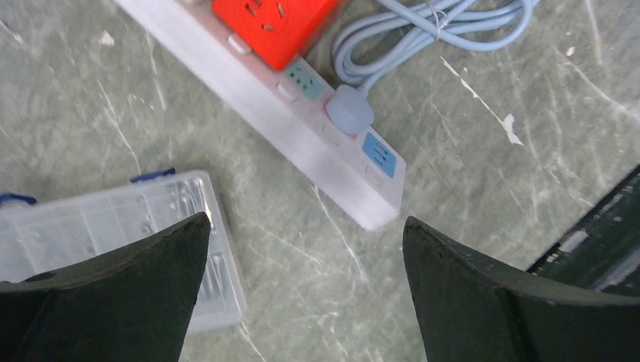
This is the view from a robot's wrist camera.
If the photo is cropped starting at the upper edge, would the white power strip @ column 356, row 169 be removed before the plug @ column 349, row 111?
1: no
2: yes
Answer:
1
In top-left-origin pixel coordinates, would checking whether the y of the plug @ column 349, row 111 is below the y of the white power strip @ column 356, row 169 numerically return true?
1: no
2: yes
Answer:
2
Which of right or left would make the claim 'the blue cube socket @ column 374, row 148 isn't on the gripper's ___' the truth, judging by the camera view?
1: right
2: left
Answer:
2
